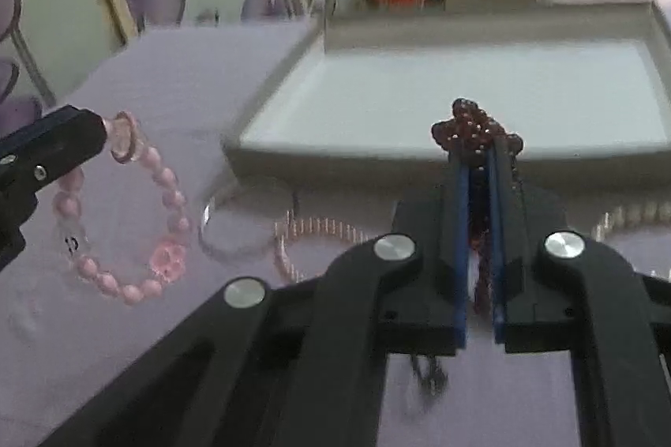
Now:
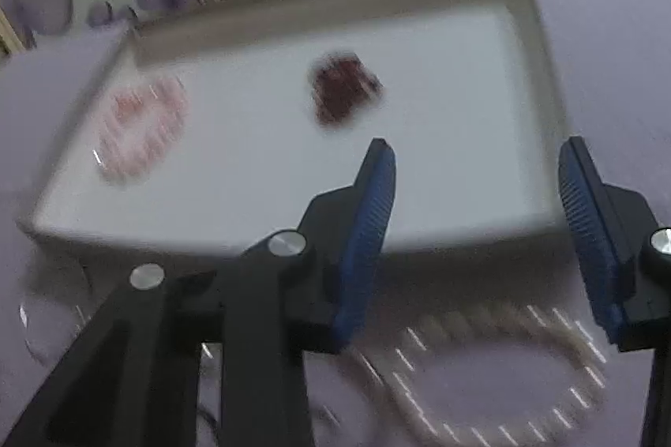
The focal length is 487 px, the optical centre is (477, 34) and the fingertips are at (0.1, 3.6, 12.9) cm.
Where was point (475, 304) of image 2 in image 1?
[645, 202]
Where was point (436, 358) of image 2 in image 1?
[615, 234]
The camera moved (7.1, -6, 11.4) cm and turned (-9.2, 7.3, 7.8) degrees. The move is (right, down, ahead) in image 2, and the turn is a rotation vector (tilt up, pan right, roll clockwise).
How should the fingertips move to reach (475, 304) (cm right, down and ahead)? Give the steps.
In image 1: (645, 202)
Lens distortion: significant, but it mostly cancels in the depth
Without the rotation = (645, 202) rotated by (9.2, -7.3, -7.8) degrees = (588, 96)
Shift in y = 96 - 304 = -208 px
Pixels from centre = 96 - 34 = 62 px
Depth = (focal length · move down - pixels from centre · move ahead) / shift = (487 · (-6) - 62 · 11.4) / (-208) = (-2922 - 706.8) / (-208) = -3628.8 / (-208) = 17.4 cm
Right of the camera ≈ -0.1 cm
Down from the camera ≈ 10.8 cm
From the fingertips = (right, down, depth) - fingertips = (-0.1, 10.8, 17.4) - (0.1, 3.6, 12.9) = (-0.2, 7.2, 4.5) cm
Between the fingers? no
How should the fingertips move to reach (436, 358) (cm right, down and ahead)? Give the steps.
In image 1: (615, 234)
Lens distortion: too large to triangulate
Estimated depth ≈ 15.1 cm
Right of the camera ≈ -1.5 cm
Down from the camera ≈ 12.0 cm
From the fingertips = (right, down, depth) - fingertips = (-1.5, 12.0, 15.1) - (0.1, 3.6, 12.9) = (-1.6, 8.4, 2.2) cm
Between the fingers? no
